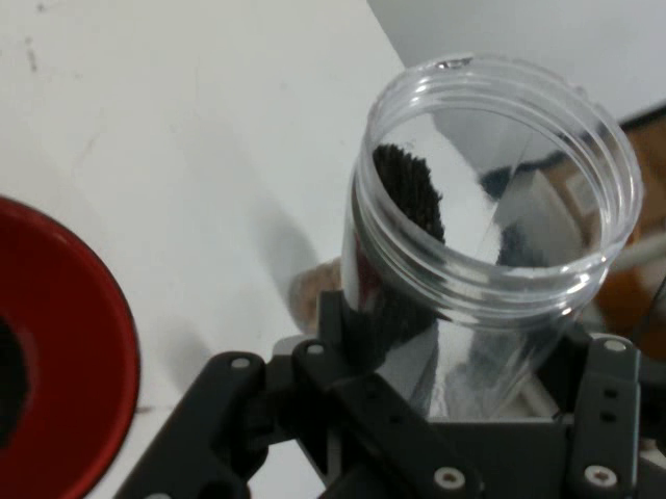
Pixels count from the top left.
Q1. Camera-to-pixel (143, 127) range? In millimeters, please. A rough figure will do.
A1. It's about 458 millimetres away.

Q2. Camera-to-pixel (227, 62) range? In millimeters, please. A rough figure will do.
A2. It's about 552 millimetres away.

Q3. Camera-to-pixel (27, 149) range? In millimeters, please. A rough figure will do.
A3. It's about 387 millimetres away.

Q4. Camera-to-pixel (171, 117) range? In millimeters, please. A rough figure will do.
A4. It's about 481 millimetres away.

